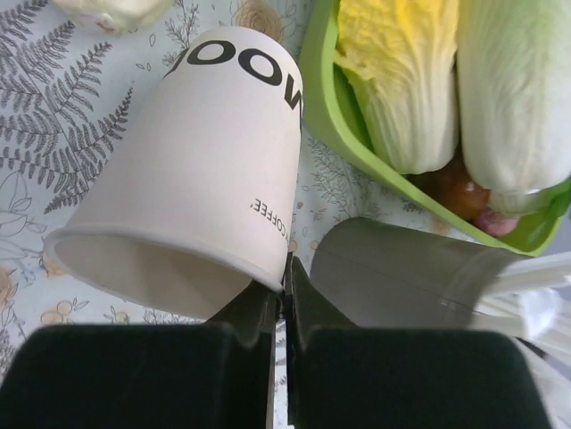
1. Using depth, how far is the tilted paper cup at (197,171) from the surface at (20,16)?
Approximately 19.1cm.
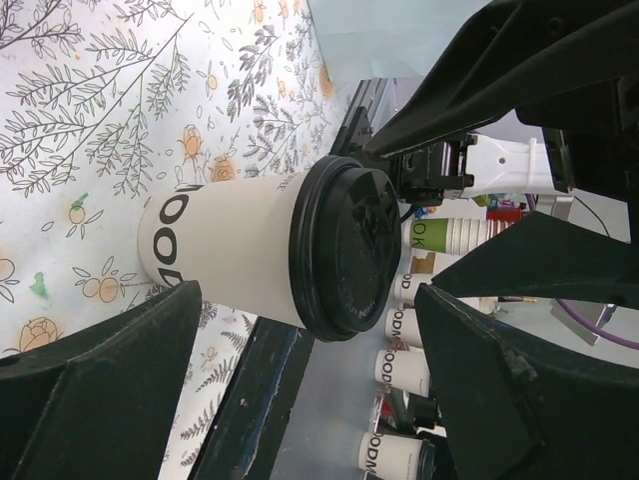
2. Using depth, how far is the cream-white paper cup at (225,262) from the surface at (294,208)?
Approximately 4.6cm.
